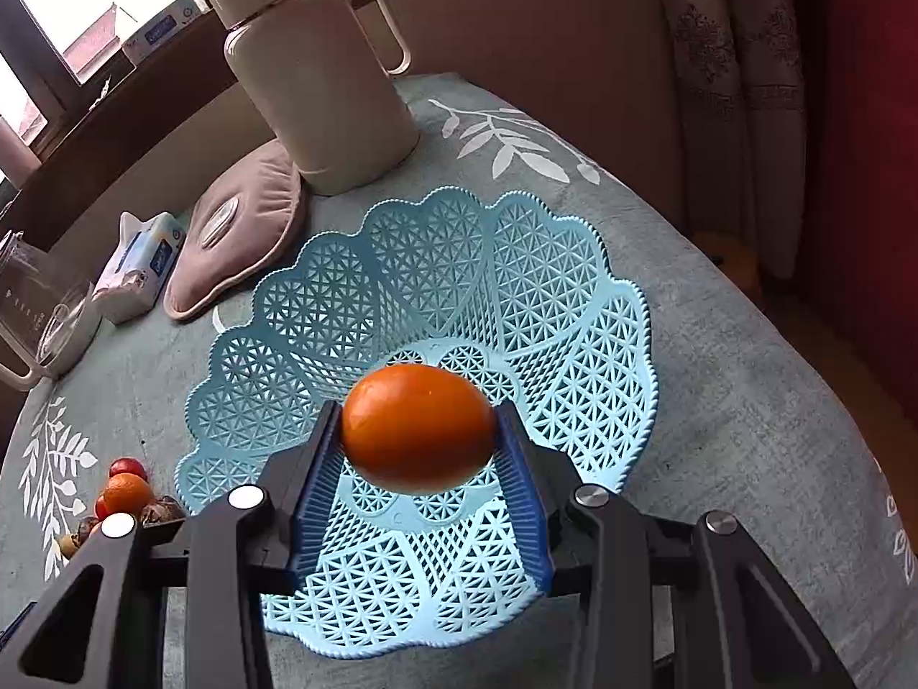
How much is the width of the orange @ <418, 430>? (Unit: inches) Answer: 1.6 in
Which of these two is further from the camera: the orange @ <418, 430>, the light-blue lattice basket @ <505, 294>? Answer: The light-blue lattice basket
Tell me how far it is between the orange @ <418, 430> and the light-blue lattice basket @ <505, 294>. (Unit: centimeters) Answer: 12.9 cm
